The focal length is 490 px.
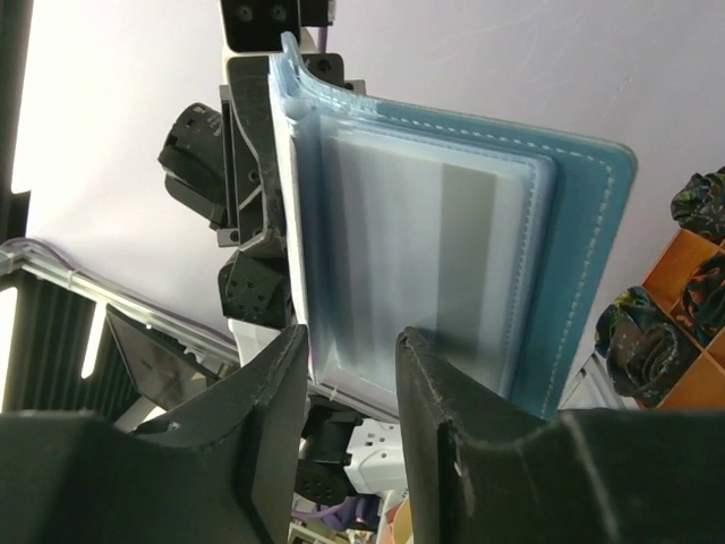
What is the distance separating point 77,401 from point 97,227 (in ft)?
11.64

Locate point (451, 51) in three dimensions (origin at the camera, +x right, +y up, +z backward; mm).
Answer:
(113, 280, -625)

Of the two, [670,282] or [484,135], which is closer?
[484,135]

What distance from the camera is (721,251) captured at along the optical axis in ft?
1.60

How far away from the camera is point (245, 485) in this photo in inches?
2.59

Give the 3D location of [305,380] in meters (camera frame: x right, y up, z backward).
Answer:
(-0.015, -0.029, -0.132)

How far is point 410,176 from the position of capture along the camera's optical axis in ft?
0.38

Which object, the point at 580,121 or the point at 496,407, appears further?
the point at 580,121

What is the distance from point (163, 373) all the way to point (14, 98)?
2.04 meters

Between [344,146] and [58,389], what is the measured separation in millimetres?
4018

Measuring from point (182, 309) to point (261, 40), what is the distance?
63.0 centimetres

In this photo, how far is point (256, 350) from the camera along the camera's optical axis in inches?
16.38

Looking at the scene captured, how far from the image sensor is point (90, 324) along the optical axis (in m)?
3.50

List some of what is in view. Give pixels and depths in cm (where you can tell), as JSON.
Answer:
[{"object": "pale card", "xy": [478, 261], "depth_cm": 12.0}, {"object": "clear sleeves", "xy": [394, 238]}]

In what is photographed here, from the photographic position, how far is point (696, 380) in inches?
17.86

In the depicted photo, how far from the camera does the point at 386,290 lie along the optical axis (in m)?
0.14

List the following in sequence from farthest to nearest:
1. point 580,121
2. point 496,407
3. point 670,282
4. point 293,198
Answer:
point 580,121 → point 670,282 → point 293,198 → point 496,407

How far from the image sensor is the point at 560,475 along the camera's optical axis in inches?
1.46
